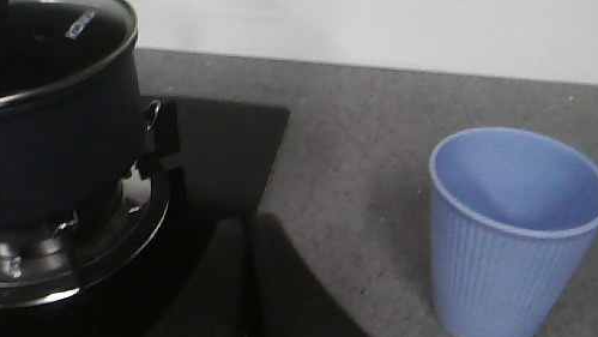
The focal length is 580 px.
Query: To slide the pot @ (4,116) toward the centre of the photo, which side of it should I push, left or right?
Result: left
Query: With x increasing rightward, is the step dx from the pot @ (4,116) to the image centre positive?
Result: yes
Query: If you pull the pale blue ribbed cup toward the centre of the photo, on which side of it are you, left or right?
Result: left
